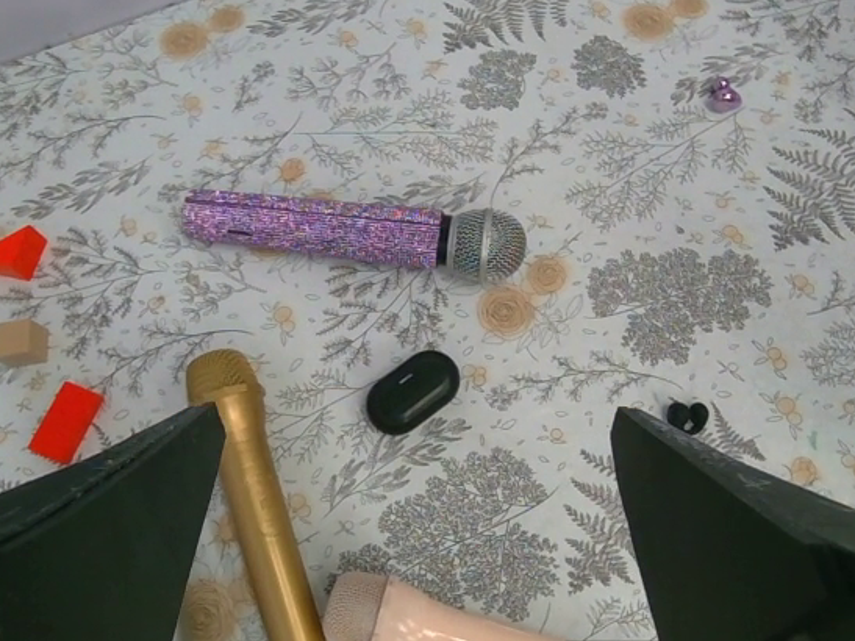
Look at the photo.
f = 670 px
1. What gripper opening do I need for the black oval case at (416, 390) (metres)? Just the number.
0.036
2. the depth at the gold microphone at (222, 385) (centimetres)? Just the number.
41.0
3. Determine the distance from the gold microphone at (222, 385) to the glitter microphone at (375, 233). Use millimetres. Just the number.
141
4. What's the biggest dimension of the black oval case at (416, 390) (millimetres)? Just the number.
66
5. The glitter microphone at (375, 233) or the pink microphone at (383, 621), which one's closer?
pink microphone
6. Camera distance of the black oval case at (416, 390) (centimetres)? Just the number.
43.2
